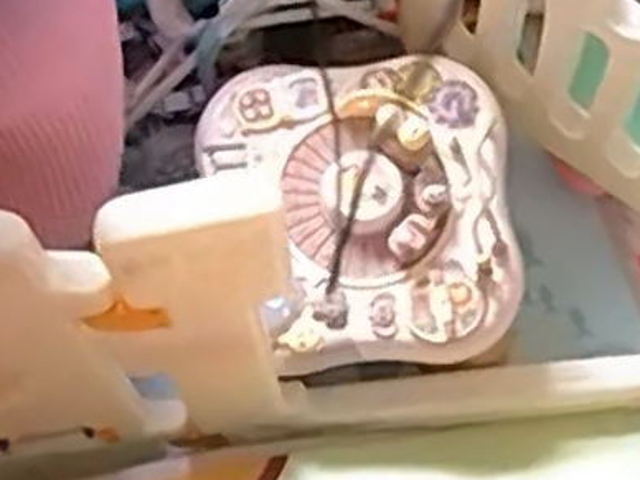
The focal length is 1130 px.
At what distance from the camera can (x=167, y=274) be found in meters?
0.70

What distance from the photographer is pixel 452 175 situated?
1045 millimetres

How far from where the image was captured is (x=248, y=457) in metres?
1.07

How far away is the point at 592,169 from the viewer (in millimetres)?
1130

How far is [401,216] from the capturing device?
1023mm

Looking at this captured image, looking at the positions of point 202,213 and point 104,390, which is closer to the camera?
point 202,213

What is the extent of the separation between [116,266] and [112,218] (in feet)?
0.10

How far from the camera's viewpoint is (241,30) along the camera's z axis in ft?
3.68

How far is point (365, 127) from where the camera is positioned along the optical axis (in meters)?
1.05

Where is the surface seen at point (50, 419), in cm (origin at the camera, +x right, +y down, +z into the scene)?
(-23.5, 15.7, 99.9)

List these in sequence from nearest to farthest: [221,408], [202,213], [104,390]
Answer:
1. [202,213]
2. [104,390]
3. [221,408]

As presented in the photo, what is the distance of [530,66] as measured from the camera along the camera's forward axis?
1.12 m

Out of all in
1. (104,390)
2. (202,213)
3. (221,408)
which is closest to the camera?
(202,213)

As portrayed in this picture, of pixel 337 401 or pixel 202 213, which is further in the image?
pixel 337 401

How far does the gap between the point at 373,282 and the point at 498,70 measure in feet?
0.93

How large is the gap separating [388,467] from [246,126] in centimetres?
34.8

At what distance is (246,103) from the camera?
1.07m

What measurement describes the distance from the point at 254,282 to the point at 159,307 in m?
0.07

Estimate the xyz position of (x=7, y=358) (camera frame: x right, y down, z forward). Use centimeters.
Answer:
(-22.8, 8.7, 83.7)

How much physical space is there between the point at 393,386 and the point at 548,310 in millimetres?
217

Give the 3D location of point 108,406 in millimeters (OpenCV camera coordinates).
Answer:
(-182, 143, 985)

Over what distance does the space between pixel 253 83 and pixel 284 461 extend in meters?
0.36
